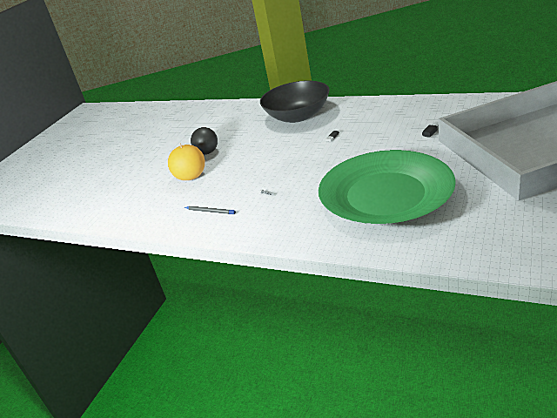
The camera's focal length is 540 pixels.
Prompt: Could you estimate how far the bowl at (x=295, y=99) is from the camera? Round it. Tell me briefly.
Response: Looks like 123 cm.

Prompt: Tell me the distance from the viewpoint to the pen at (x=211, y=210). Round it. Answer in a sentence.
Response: The camera is 93 cm from the pen at (x=211, y=210).

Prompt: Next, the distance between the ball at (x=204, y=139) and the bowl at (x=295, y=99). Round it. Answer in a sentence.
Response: It comes to 26 cm.

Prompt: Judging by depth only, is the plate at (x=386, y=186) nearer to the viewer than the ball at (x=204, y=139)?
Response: Yes

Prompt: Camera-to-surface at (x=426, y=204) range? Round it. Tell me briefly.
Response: Roughly 83 cm from the viewpoint.

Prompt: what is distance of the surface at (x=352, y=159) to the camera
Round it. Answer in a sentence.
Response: It's about 96 cm away.

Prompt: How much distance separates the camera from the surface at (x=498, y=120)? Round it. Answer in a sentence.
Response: I'd say 100 cm.

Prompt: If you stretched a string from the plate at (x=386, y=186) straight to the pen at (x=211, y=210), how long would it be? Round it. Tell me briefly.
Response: Around 30 cm, point to point.

